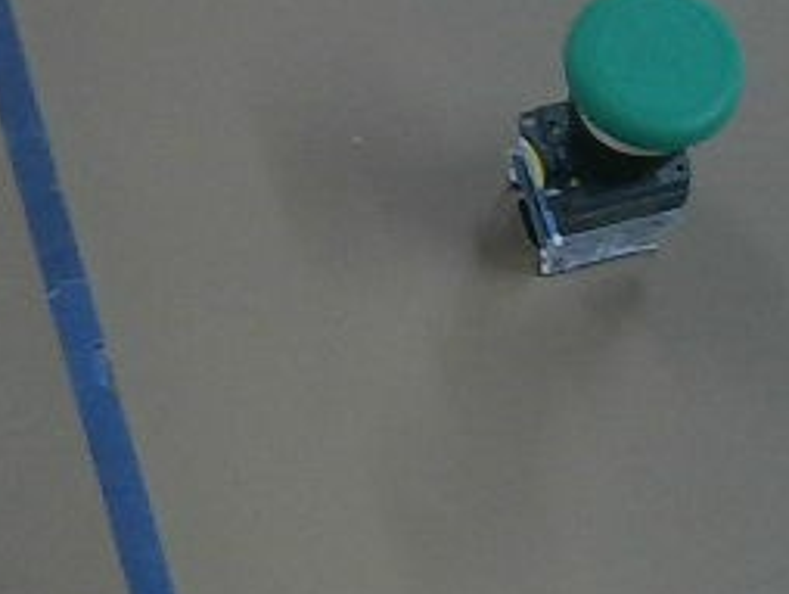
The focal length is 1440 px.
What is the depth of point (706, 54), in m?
0.301
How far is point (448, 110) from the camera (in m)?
0.375
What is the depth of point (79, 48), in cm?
36.4
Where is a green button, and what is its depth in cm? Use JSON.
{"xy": [653, 57], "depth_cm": 29.9}
